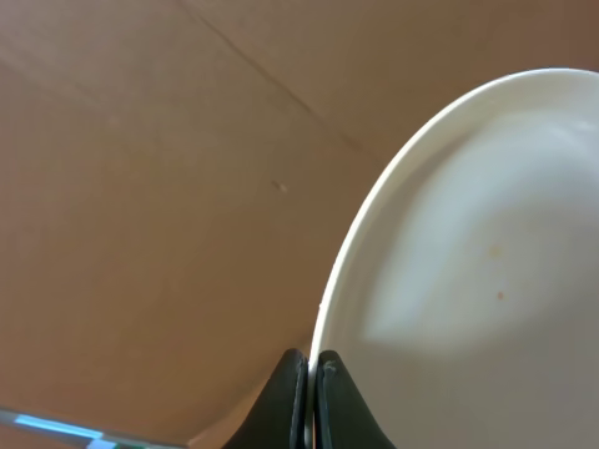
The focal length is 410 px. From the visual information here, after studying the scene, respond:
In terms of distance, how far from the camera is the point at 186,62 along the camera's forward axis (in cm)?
42.2

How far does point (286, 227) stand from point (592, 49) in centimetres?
42.7

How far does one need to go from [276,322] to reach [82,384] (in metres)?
0.365

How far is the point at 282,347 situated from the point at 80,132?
0.460 metres

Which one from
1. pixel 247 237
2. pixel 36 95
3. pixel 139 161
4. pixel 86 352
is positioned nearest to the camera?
pixel 36 95

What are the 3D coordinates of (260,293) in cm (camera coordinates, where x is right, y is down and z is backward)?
(-6.0, 10.6, -62.6)

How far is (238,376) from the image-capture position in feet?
2.447

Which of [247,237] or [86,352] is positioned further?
[86,352]

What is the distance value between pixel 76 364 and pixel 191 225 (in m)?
0.356

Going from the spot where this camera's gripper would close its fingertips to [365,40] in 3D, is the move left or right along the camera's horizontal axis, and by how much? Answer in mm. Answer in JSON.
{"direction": "right", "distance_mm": 68}

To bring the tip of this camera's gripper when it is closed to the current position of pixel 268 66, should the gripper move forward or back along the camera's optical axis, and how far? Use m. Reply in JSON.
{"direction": "forward", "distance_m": 0.339}

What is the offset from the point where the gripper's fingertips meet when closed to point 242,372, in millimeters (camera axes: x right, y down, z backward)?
(-105, 235, -644)

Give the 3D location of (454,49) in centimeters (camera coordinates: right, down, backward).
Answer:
(17.3, -19.5, -44.4)

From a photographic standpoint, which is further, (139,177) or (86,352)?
(86,352)

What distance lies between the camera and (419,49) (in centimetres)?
44.1

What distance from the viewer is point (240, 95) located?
448 millimetres

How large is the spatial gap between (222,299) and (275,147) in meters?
0.265

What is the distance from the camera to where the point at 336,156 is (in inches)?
19.87

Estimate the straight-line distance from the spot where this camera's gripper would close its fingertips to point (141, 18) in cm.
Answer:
40.9

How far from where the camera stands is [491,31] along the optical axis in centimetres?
43.6

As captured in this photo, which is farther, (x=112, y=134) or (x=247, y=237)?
(x=247, y=237)

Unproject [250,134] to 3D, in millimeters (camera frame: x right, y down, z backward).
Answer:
(-57, -106, -476)

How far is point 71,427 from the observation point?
30.77 inches

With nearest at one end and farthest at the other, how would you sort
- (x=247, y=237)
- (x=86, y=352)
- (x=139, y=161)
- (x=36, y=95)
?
(x=36, y=95)
(x=139, y=161)
(x=247, y=237)
(x=86, y=352)

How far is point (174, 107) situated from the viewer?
1.469 feet

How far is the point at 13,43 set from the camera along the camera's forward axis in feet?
1.287

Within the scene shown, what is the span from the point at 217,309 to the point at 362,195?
0.956ft
